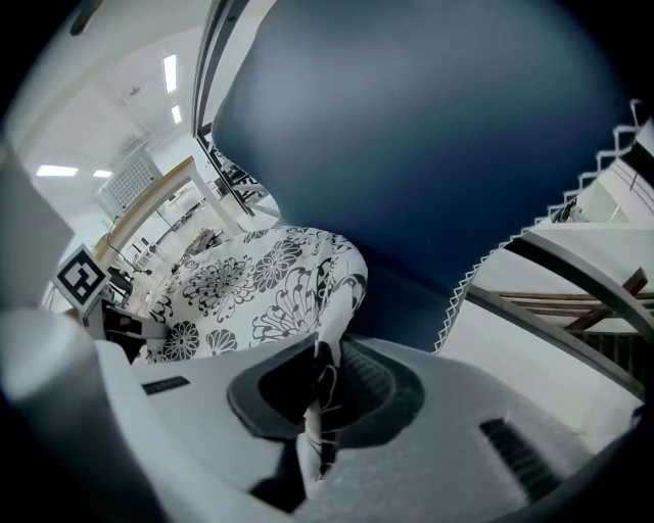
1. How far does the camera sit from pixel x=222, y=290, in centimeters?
23.2cm
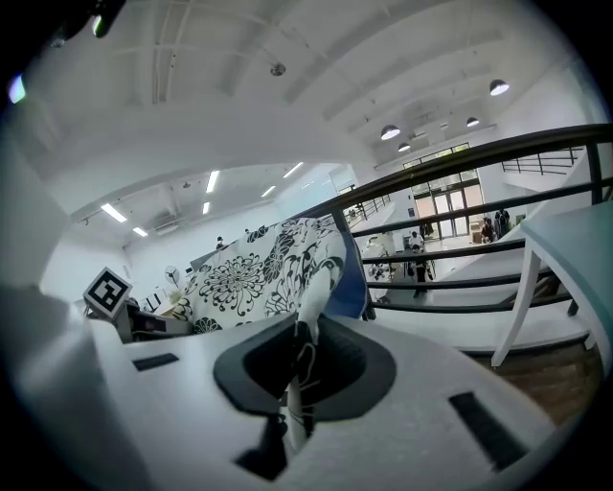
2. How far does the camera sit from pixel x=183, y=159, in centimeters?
135.0cm
